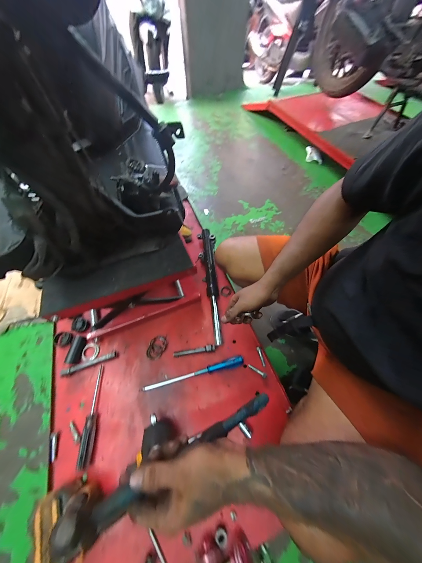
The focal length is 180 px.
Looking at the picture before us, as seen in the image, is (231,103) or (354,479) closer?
(354,479)

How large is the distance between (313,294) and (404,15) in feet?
4.745

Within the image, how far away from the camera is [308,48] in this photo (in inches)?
66.62

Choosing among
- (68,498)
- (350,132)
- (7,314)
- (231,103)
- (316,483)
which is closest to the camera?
(316,483)

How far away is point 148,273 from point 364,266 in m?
0.415

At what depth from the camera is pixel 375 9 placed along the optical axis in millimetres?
902

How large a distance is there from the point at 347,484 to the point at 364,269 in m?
0.267

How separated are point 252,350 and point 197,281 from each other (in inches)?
11.33

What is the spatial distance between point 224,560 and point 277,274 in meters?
0.570

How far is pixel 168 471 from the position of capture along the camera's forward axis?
0.206 m

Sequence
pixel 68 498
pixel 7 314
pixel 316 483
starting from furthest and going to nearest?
pixel 7 314 > pixel 68 498 > pixel 316 483

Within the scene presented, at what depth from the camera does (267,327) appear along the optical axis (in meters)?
0.729

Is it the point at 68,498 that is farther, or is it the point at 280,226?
the point at 280,226

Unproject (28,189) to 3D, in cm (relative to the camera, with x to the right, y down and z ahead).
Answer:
(-25.4, -12.8, 25.7)

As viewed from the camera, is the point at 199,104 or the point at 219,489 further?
the point at 199,104

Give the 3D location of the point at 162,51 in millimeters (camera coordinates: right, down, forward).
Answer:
(-466, -2231, 1783)

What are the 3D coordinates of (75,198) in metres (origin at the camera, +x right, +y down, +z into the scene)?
(-0.219, -0.135, 0.298)

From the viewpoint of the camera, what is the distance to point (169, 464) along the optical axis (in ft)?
0.696

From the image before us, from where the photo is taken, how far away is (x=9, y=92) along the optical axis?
7.29 inches

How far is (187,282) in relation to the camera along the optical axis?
2.086 ft

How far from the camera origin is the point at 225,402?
49.8 centimetres

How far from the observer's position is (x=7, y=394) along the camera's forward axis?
0.609 meters

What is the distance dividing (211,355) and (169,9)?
288.1cm
